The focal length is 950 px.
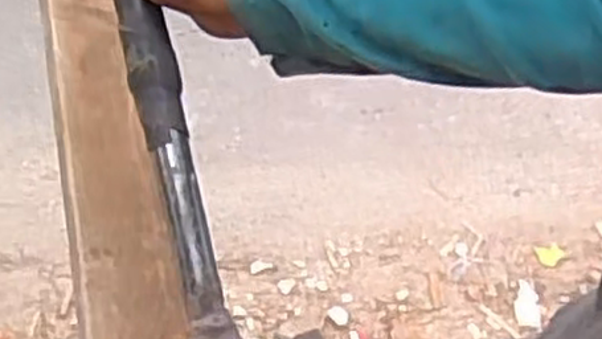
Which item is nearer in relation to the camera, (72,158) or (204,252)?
(204,252)

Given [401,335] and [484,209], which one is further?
[484,209]

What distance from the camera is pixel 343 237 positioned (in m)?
1.56

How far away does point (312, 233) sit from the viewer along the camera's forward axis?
1560mm

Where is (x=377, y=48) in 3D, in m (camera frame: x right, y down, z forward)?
(0.038, -0.060, 0.472)

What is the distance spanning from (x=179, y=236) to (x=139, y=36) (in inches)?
4.23

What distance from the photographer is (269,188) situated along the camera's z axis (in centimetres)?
160.5

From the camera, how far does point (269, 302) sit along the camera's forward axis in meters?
1.47

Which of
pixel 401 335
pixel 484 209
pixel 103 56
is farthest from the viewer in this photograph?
pixel 484 209

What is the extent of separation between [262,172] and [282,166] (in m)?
0.04

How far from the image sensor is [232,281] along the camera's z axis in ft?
4.87

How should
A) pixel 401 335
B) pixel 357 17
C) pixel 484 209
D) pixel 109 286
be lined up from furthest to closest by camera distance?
pixel 484 209
pixel 401 335
pixel 109 286
pixel 357 17

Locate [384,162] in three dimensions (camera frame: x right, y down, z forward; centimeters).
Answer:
(14.5, -1.3, 166.7)

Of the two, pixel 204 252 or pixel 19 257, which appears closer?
pixel 204 252

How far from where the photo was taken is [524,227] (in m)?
1.64

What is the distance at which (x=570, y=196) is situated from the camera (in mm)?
1682

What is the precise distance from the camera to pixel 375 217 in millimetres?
1591

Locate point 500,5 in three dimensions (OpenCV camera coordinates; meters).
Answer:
(0.090, -0.074, 0.429)

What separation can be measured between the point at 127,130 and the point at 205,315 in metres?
0.16

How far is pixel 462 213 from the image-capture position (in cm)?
163.0

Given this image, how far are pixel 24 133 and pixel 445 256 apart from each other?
0.74 metres

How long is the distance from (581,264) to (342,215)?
0.40 metres

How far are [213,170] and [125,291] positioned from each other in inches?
42.94
